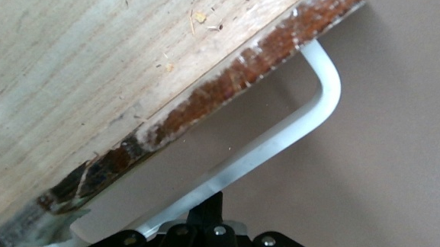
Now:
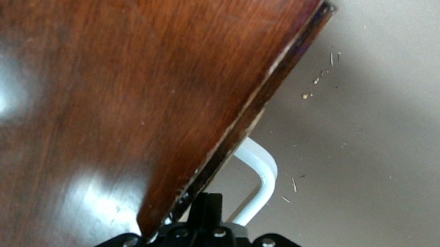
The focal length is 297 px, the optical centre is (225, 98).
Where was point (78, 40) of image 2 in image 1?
out of view
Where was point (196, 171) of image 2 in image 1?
moved
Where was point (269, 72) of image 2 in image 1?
moved
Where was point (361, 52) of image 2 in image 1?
out of view
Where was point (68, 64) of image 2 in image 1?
out of view
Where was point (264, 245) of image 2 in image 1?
on the gripper
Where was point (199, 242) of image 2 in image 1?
on the gripper
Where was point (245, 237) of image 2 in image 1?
on the gripper
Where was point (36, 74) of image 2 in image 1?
out of view
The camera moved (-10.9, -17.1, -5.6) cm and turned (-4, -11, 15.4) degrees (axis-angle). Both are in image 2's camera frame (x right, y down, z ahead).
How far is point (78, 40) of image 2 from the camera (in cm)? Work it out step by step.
Same point in image 1: out of view, so can't triangulate
Depth ≈ 9.8 cm
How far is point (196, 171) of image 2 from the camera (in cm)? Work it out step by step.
Same point in image 1: it moved, so can't triangulate
Depth ≈ 10.0 cm
